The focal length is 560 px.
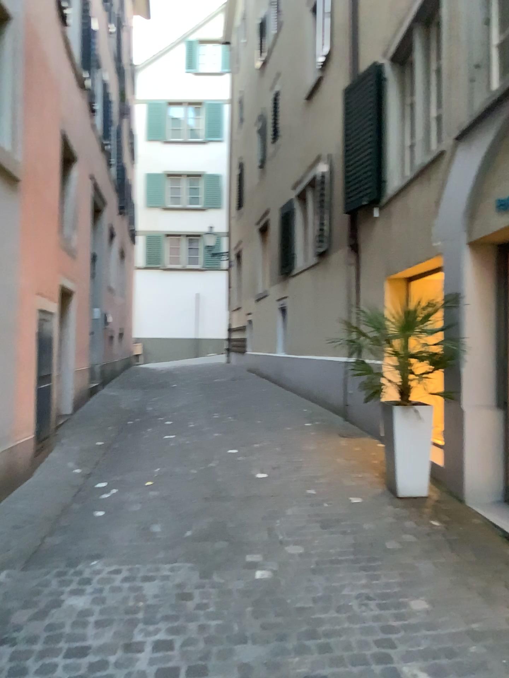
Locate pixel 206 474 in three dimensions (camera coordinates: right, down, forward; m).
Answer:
(-0.40, 1.22, 4.82)

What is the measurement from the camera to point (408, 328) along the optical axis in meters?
4.23

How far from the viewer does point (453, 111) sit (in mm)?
4371

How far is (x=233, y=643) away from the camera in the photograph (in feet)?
7.79

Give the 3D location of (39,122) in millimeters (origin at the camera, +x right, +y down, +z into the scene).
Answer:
(-1739, -1709, 4590)

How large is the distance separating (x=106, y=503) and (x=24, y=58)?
3366mm

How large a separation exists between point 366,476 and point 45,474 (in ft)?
8.85

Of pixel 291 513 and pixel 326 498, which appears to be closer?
pixel 291 513

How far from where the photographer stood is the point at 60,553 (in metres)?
3.25

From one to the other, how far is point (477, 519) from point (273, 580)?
1671 millimetres

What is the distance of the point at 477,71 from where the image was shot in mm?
4242

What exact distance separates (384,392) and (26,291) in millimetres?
2867

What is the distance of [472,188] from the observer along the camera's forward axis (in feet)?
13.6

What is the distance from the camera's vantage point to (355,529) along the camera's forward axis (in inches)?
144

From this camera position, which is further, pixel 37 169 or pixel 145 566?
pixel 37 169

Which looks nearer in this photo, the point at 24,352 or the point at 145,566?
the point at 145,566

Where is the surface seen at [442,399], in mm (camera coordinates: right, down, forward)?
(1511, 546, 4504)

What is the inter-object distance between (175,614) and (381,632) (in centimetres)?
93

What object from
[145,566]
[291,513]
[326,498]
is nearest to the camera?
[145,566]

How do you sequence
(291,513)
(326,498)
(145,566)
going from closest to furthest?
(145,566) < (291,513) < (326,498)

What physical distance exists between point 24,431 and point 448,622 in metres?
3.33

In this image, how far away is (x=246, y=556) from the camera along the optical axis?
10.7 ft

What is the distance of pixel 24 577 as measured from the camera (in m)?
2.94
